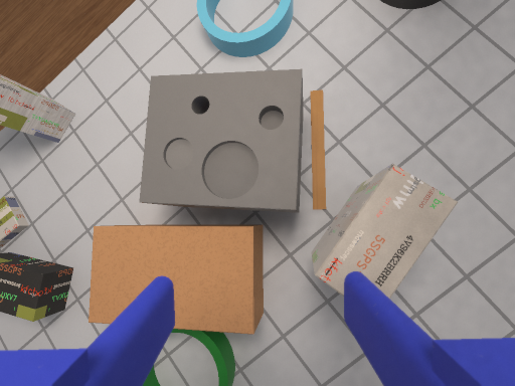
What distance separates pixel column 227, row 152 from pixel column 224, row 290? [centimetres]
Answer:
~10.8 cm
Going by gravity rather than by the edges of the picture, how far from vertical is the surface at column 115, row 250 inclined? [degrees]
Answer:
~90°
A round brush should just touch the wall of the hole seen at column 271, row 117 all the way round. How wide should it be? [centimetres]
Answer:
~1.8 cm
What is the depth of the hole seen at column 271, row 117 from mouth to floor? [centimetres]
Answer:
~0.9 cm
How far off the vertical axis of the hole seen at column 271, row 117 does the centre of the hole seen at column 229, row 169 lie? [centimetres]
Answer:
~4.7 cm
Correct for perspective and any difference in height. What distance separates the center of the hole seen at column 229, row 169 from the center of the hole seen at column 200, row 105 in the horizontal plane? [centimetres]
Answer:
~5.4 cm
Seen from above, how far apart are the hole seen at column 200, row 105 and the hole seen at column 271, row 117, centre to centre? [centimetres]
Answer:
~5.4 cm
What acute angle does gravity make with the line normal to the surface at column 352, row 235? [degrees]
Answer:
~1°
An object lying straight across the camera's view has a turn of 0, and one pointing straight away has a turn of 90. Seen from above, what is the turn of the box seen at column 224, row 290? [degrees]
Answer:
~0°
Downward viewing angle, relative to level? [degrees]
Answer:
~78°
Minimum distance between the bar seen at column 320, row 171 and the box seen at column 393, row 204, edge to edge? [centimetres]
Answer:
~1.1 cm
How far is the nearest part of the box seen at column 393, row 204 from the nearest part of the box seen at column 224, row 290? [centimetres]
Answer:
~4.5 cm
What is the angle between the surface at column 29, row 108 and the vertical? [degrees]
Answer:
~0°
